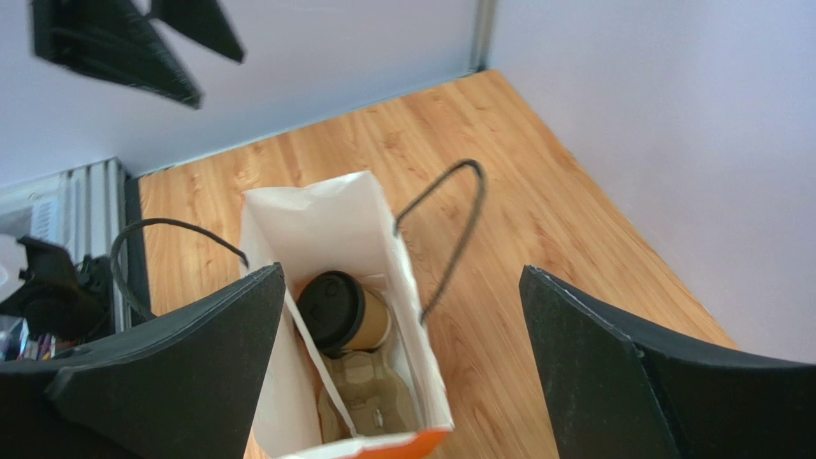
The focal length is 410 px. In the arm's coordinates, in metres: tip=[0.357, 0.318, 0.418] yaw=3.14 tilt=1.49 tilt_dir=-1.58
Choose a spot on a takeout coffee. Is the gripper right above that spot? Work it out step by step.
Takeout coffee: pixel (344, 311)
Going straight down, the gripper lands at: (397, 437)
Gap right in the picture ≈ -0.057 m
Gap up in the picture ≈ 0.104 m
Picture right, in the arm's axes = (cos(yaw), sin(yaw)) = (cos(3.14), sin(3.14)) = (-1.000, 0.002)
Picture up, in the arm's axes = (-sin(yaw), cos(yaw)) = (-0.002, -1.000)
Move = gap right × picture right + gap up × picture up = -0.057 × (-1.000, 0.002) + 0.104 × (-0.002, -1.000) = (0.057, -0.104) m
Target = tip + move = (0.357, 0.318) + (0.057, -0.104) = (0.414, 0.214) m
Distance to move = √(0.057² + (-0.104)²) = 0.119 m
Lined up (within 0.02 m)? 0.119 ≥ 0.02, so no
